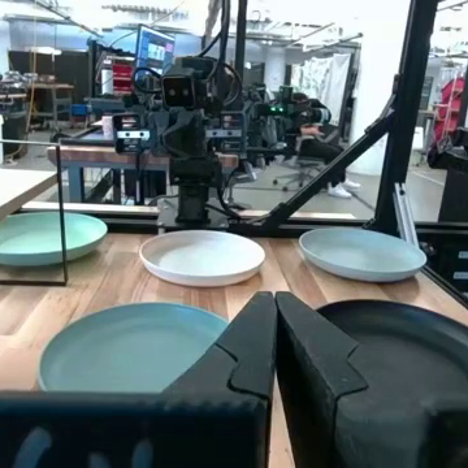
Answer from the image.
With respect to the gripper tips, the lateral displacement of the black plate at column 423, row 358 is 0.177 m to the right.
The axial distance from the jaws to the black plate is 0.266 m.
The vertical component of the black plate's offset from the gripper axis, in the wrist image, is 0.207 m down.
